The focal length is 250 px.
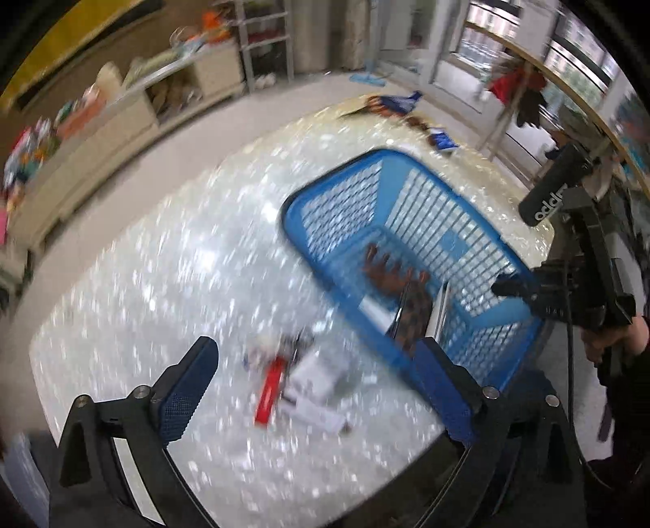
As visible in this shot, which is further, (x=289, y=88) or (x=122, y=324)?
(x=289, y=88)

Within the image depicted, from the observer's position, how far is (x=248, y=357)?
29.7 centimetres

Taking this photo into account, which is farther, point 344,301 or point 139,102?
point 139,102

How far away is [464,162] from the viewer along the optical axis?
455 mm

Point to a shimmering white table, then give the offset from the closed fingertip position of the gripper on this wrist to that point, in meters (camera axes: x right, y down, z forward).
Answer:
(163, 264), offset (-0.255, -0.044, 0.220)

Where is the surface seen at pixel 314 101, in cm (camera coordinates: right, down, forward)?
(-3.1, -103.3, 127.4)

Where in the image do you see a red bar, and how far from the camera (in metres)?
(270, 390), 0.269 metres

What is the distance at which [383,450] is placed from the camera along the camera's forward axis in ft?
0.83

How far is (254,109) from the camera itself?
1235 millimetres

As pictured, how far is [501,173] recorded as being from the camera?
452 mm

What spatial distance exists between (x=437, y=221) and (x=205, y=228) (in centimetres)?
34.7

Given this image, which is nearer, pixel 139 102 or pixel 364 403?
pixel 364 403

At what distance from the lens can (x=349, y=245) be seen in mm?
357

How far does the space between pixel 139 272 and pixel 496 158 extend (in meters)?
1.73

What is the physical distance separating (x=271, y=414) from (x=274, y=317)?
5.11 inches

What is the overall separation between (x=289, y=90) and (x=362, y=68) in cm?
69.0

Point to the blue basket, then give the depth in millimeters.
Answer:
[333,195], 264 millimeters

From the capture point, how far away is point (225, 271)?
34.8 centimetres

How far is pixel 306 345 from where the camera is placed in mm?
309

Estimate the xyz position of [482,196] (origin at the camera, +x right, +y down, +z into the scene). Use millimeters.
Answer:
(333, -152, 417)
